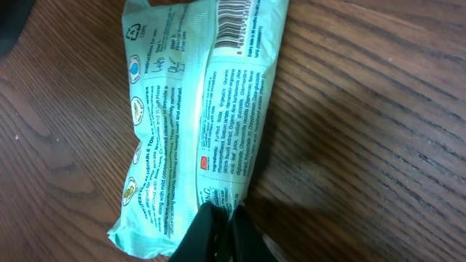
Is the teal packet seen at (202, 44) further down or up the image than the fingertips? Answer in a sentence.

The teal packet seen at (202, 44) is further up in the image.

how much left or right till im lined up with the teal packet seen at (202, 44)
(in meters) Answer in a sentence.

I need to move sideways to line up with the teal packet seen at (202, 44), and the move is 0.013 m to the left.

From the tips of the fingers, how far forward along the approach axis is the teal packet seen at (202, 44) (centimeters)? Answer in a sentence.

Depth-wise, along the approach, the teal packet seen at (202, 44) lies in front of the fingers by 4.1 cm.

